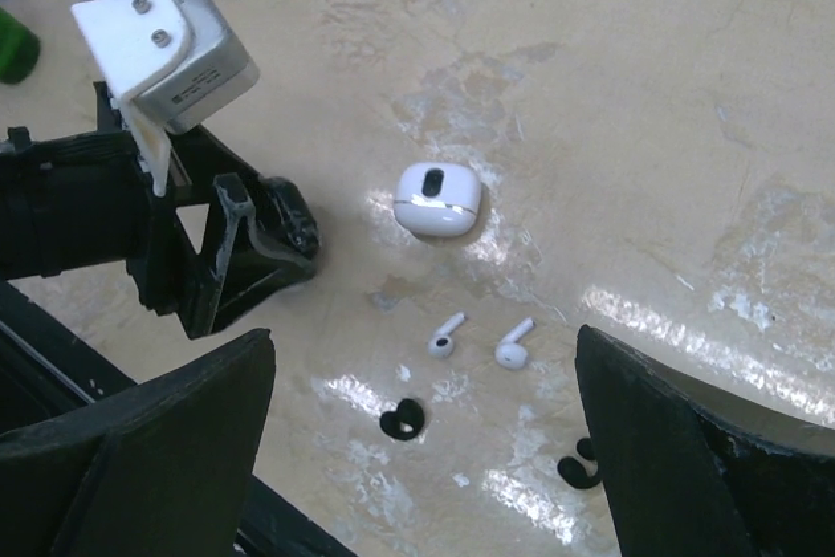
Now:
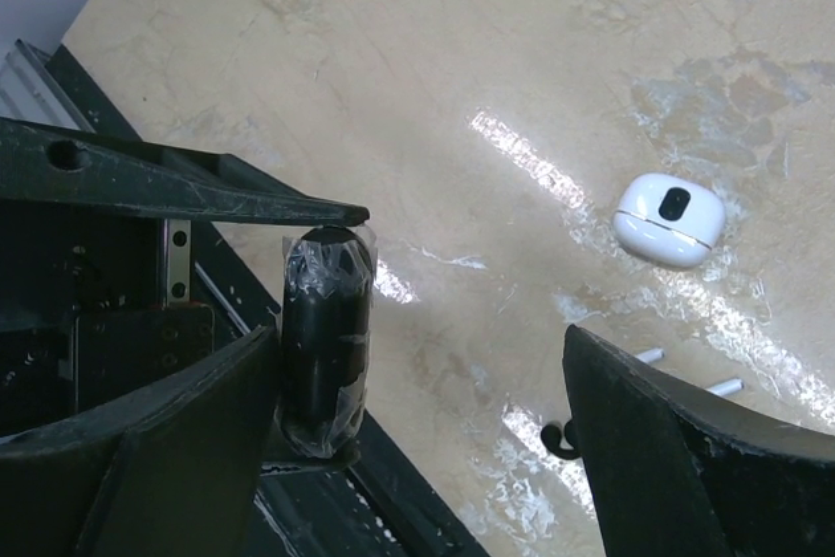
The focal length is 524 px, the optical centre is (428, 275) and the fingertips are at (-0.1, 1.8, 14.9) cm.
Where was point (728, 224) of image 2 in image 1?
[489, 190]
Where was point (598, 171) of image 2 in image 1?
[380, 178]
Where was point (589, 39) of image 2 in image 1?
[351, 76]
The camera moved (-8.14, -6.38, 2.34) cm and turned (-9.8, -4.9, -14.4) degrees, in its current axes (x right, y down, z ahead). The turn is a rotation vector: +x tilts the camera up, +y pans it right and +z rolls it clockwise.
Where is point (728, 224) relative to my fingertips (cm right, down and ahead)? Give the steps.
In image 1: (489, 190)
Lens distortion: small
Without the rotation = (489, 190) rotated by (9.8, 4.9, 14.4) degrees = (570, 118)
Disparity in x = 570 - 728 = -158 px
Pixels from centre = 570 - 428 = 142 px
Depth = (focal length * move right - pixels from centre * move ahead) / disparity = (524 * (-8.14) - 142 * 2.34) / (-158) = (-4265.36 - 332.28) / (-158) = -4597.64 / (-158) = 29.1 cm
Right of the camera ~ 16.9 cm
Down from the camera ~ -2.9 cm
From the fingertips = (right, down, depth) - fingertips = (16.9, -2.9, 29.1) - (-0.1, 1.8, 14.9) = (17.0, -4.7, 14.2) cm
Between the fingers? no
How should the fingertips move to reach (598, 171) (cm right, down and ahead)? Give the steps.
In image 1: (380, 178)
Lens distortion: small
Without the rotation = (380, 178) rotated by (9.8, 4.9, 14.4) degrees = (462, 79)
Disparity in x = 462 - 598 = -136 px
Pixels from centre = 462 - 428 = 34 px
Depth = (focal length * move right - pixels from centre * move ahead) / disparity = (524 * (-8.14) - 34 * 2.34) / (-136) = (-4265.36 - 79.56) / (-136) = -4344.92 / (-136) = 31.9 cm
Right of the camera = (x - centre x) * depth / focal length = (598 - 428) * 31.9 / 524 = 10.3 cm
Down from the camera = (y - centre y) * depth / focal length = (171 - 275) * 31.9 / 524 = -6.3 cm
From the fingertips = (right, down, depth) - fingertips = (10.3, -6.3, 31.9) - (-0.1, 1.8, 14.9) = (10.4, -8.1, 17.0) cm
Between the fingers? no
